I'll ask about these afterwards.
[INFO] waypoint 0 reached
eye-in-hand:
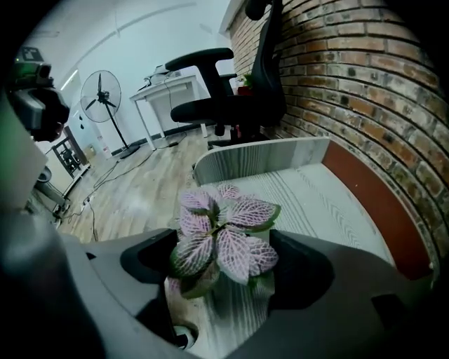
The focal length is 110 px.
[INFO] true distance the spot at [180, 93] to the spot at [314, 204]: 76.8 in.
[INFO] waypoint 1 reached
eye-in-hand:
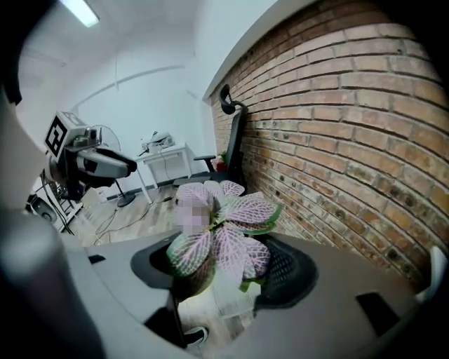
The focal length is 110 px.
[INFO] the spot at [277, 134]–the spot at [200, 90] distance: 63.8 in.
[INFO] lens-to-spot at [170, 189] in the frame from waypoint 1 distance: 76.1 in.
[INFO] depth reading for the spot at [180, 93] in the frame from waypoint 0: 51.4 in.
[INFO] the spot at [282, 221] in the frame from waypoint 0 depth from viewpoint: 5.0 in.
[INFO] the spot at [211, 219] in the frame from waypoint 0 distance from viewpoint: 3.1 in.
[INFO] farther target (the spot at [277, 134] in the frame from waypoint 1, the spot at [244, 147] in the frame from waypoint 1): The spot at [244, 147] in the frame from waypoint 1.
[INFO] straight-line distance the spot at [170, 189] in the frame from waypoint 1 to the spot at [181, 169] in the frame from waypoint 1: 16.8 in.
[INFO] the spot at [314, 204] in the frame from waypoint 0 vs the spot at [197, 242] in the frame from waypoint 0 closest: The spot at [197, 242] in the frame from waypoint 0.
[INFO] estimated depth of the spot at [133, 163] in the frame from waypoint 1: 7.2 in.
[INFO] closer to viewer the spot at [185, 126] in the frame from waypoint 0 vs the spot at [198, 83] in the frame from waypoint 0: The spot at [198, 83] in the frame from waypoint 0.
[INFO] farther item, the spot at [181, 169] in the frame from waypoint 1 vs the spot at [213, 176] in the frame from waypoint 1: The spot at [181, 169] in the frame from waypoint 1.
